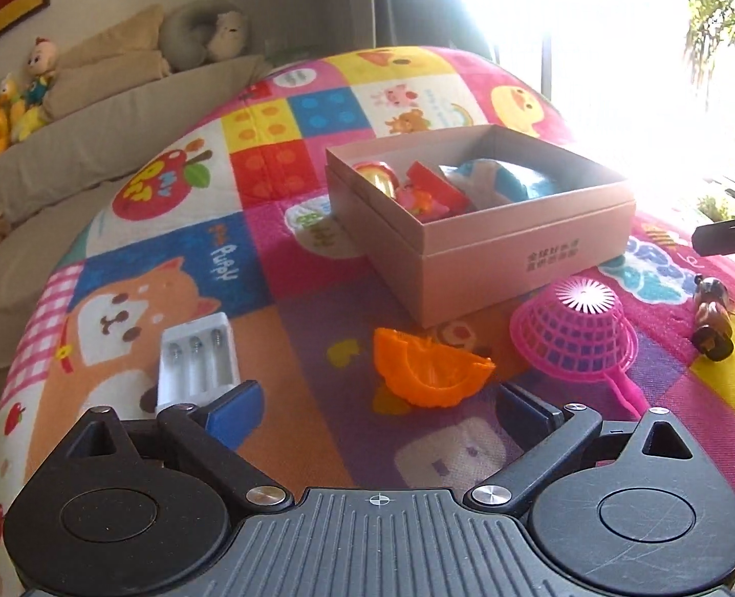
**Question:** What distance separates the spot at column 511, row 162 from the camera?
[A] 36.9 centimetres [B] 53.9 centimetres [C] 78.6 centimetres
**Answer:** A

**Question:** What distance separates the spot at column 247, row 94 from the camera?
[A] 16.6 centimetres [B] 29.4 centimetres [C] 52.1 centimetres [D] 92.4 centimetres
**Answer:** C

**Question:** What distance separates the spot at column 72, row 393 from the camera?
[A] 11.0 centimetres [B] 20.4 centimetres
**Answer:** B

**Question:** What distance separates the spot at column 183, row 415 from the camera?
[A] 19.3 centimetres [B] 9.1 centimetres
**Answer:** B

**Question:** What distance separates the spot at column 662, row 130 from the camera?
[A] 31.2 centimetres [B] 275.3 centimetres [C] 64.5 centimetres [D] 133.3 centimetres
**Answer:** D

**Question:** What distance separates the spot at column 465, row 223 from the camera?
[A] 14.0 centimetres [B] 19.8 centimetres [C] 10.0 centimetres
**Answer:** B

